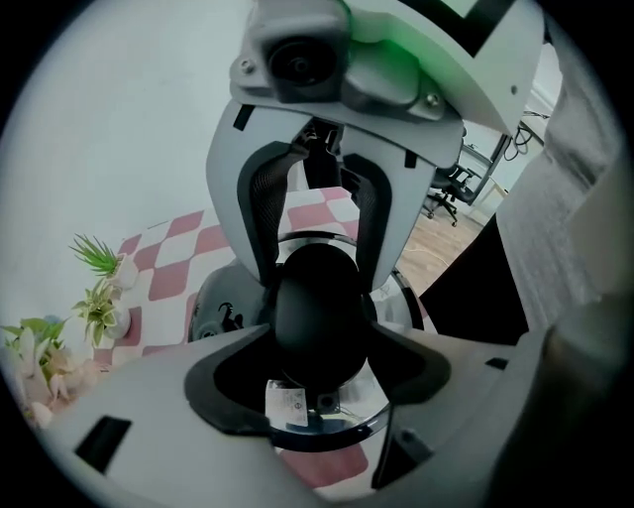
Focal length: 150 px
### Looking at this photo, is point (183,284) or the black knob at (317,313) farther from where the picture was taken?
Point (183,284)

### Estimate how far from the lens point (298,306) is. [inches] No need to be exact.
About 4 inches

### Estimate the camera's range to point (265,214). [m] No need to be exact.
About 0.09 meters

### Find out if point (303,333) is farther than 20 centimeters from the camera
No

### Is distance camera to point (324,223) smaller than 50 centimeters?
Yes

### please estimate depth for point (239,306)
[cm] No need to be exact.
About 12 centimeters

